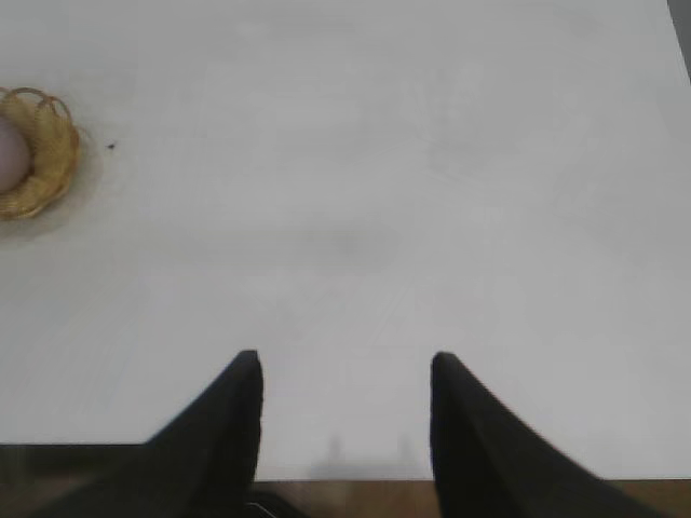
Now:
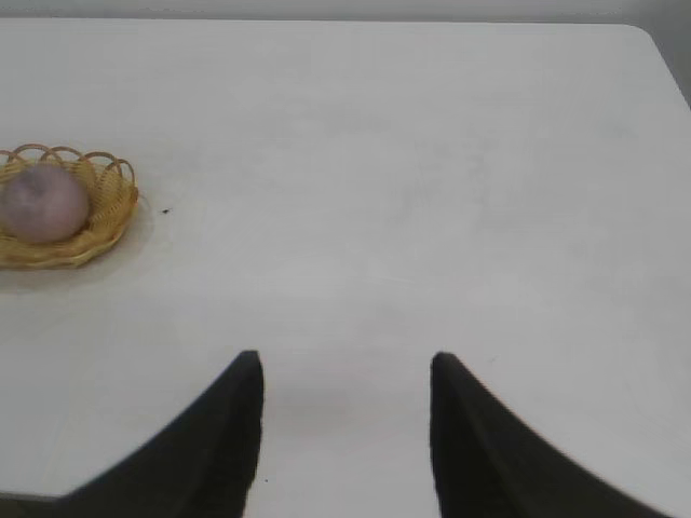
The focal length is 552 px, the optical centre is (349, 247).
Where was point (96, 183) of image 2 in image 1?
[31, 123]
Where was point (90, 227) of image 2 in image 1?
[35, 172]
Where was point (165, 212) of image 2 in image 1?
[111, 147]
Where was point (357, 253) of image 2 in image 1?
[312, 187]
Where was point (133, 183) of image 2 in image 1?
[70, 122]
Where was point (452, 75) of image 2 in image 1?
out of view
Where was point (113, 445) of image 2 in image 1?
[99, 395]
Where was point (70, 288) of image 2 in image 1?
[28, 240]
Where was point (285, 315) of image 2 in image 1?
[245, 259]
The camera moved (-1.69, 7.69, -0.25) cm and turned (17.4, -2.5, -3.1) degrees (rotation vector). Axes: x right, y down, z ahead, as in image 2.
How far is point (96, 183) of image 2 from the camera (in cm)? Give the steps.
Match in image 1: (31, 123)
Lens distortion: small
With the camera's turn undone = (31, 123) rotated by (-17.4, 2.5, 3.1) degrees = (72, 278)
Disparity in y = 278 - 183 = 95 px
Pixels from centre = 278 - 247 = 31 px
Depth = (focal length * move down - pixels from centre * move ahead) / disparity = (552 * 7.69 - 31 * (-0.25)) / 95 = (4244.88 - (-7.75)) / 95 = 4252.63 / 95 = 44.8 cm
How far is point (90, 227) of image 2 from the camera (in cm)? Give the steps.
Match in image 1: (35, 172)
Lens distortion: small
With the camera's turn undone = (35, 172) rotated by (-17.4, 2.5, 3.1) degrees = (66, 325)
Disparity in y = 325 - 227 = 98 px
Pixels from centre = 325 - 247 = 78 px
Depth = (focal length * move down - pixels from centre * move ahead) / disparity = (552 * 7.69 - 78 * (-0.25)) / 98 = (4244.88 - (-19.5)) / 98 = 4264.38 / 98 = 43.5 cm
